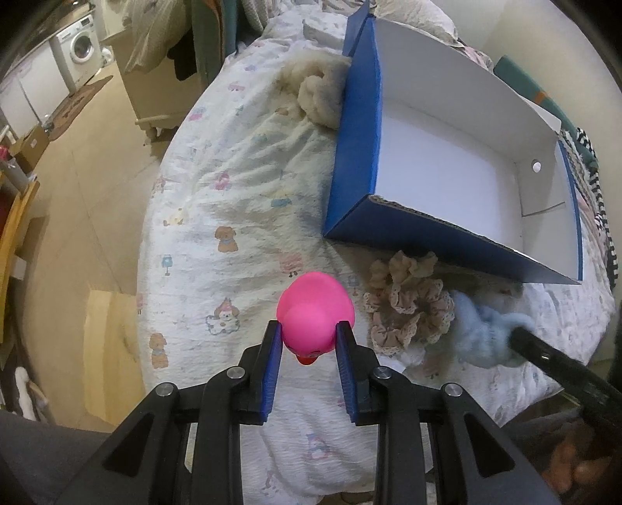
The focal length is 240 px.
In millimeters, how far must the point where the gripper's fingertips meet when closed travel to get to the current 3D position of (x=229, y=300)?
89

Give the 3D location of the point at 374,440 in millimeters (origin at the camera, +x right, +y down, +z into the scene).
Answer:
(58, 156, 164)

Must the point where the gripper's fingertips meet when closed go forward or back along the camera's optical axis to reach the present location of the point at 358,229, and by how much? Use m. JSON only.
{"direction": "forward", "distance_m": 0.048}

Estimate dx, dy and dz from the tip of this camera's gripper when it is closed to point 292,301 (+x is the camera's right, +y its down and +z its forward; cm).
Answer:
(-0.8, -1.4, 0.0)

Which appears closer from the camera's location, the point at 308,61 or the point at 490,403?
the point at 490,403

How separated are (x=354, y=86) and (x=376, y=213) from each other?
0.160 metres

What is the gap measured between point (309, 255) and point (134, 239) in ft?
2.523

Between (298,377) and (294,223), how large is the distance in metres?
0.134

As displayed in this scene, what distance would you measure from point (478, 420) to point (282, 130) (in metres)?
0.311

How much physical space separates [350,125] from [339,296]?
0.161 m

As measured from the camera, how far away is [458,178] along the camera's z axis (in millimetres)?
261

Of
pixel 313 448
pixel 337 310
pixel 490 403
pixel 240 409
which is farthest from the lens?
pixel 490 403

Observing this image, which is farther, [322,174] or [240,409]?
[322,174]

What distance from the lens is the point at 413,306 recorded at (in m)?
0.185

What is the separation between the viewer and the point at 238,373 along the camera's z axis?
3.06 inches

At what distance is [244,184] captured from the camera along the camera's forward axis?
0.227 m

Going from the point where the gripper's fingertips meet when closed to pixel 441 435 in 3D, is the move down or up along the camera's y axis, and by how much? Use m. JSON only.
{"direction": "down", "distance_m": 0.019}

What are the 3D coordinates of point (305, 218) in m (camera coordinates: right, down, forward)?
(-0.003, -0.043, 0.221)

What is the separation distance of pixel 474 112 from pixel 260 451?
0.463 m

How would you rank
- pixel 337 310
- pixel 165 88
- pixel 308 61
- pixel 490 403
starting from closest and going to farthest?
pixel 337 310 → pixel 490 403 → pixel 308 61 → pixel 165 88

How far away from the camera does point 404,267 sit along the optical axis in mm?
194

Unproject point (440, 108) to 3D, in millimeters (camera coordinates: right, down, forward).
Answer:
(185, -220, 245)

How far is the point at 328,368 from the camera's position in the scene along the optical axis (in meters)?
0.183

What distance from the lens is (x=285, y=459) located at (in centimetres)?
14.9

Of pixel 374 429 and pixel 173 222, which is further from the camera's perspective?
pixel 173 222

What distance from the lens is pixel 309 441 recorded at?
0.157 m

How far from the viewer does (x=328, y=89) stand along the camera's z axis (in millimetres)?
228
